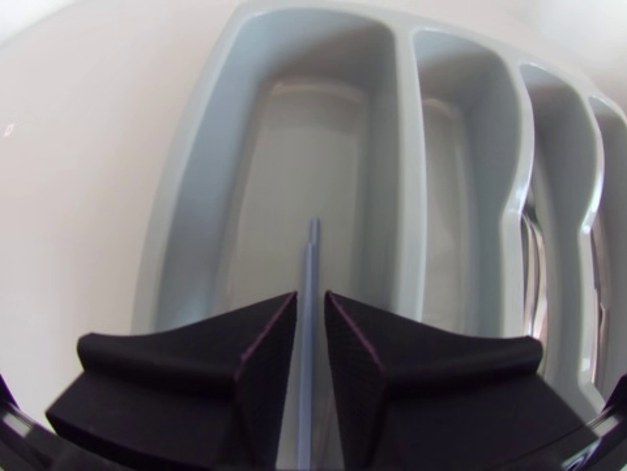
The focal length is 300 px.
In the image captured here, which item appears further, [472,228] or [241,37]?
[472,228]

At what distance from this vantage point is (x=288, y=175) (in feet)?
0.51

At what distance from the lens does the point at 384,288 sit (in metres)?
0.10

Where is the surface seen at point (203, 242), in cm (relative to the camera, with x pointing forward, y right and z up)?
(12.2, -4.7, -0.3)

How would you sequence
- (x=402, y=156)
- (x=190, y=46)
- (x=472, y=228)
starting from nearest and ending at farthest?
(x=402, y=156)
(x=472, y=228)
(x=190, y=46)

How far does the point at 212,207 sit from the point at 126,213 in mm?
67

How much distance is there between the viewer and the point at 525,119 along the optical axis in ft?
0.36

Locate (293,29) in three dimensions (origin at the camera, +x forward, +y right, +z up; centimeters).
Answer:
(12.6, -1.1, 10.5)

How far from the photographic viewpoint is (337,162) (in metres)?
0.16

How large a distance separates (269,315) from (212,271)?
0.234 ft

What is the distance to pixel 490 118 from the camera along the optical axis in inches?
5.20

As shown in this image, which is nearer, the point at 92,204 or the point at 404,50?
the point at 404,50

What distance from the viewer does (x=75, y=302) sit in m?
0.13

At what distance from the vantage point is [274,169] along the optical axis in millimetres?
155

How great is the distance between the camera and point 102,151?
161mm

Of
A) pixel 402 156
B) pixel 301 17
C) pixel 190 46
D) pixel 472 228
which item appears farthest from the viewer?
pixel 190 46

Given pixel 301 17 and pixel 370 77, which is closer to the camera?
pixel 301 17

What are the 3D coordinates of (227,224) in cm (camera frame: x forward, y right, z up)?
(14.5, -4.3, 0.5)

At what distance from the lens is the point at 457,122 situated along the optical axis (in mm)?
161

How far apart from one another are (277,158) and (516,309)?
5.70 inches

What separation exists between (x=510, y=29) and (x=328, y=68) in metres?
0.25

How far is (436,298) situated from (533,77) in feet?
0.46

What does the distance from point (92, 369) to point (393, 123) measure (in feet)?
0.40
